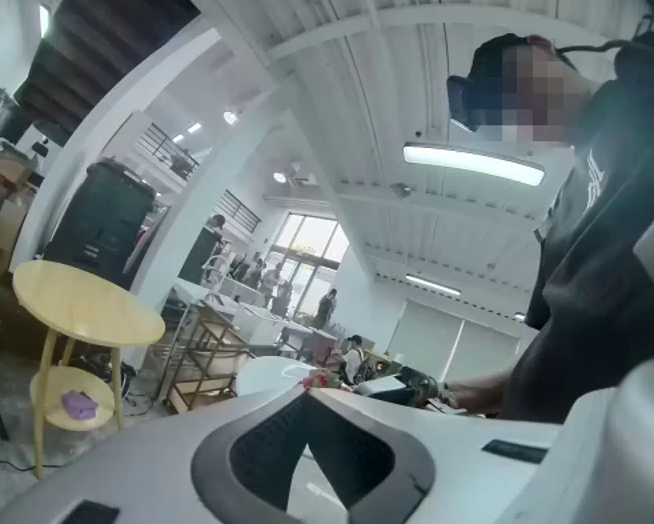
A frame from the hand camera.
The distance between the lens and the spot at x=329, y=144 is 8 feet.
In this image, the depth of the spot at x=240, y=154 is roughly 5 feet.
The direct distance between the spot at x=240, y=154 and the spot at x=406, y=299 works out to 17 feet.
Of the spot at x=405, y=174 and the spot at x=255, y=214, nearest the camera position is the spot at x=405, y=174.
